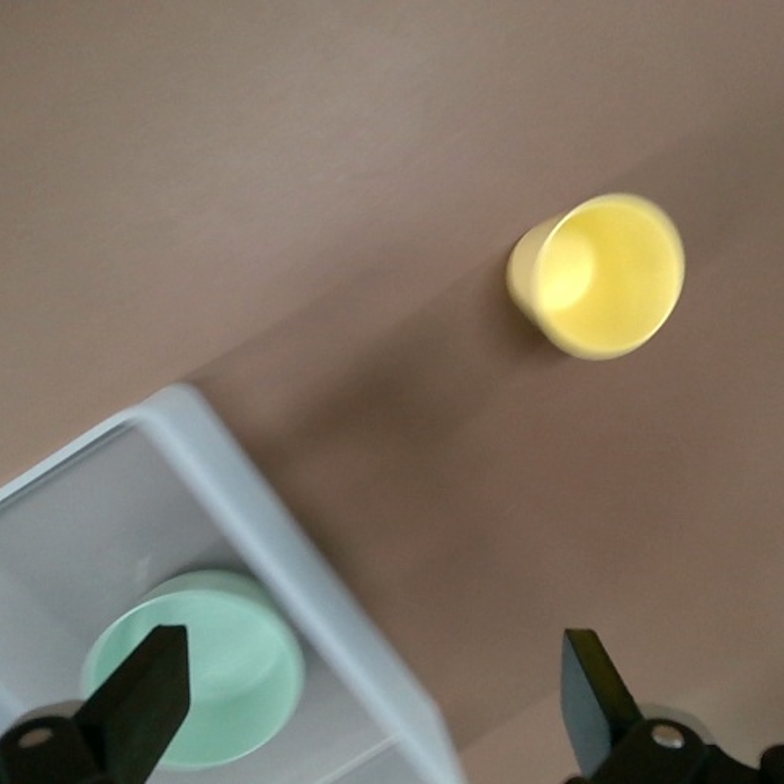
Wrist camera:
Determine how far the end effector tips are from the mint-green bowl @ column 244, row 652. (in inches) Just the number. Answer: 11.6
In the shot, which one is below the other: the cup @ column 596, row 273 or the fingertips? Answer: the fingertips
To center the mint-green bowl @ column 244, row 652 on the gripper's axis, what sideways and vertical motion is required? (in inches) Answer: 4.2 to the left; 5.0 down
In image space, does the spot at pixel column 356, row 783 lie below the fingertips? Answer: yes
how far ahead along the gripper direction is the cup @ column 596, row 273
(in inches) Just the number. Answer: 8.9
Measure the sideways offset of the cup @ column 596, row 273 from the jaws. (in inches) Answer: 4.6 to the right
